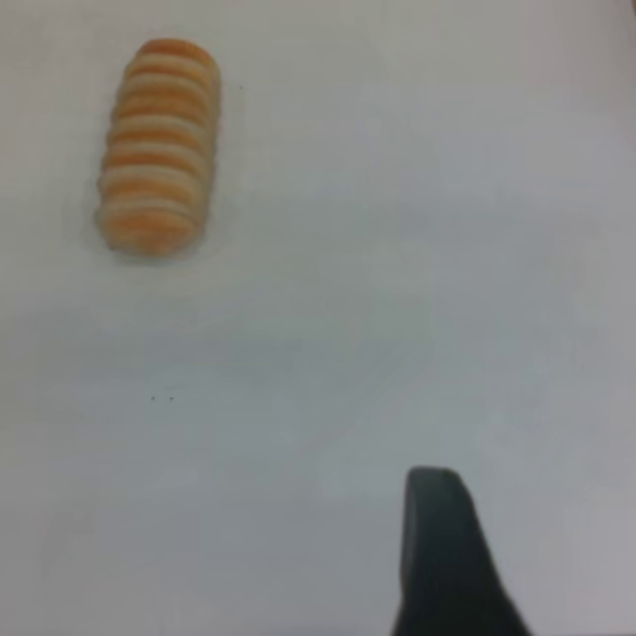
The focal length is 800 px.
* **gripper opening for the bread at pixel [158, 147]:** 2.5 inches
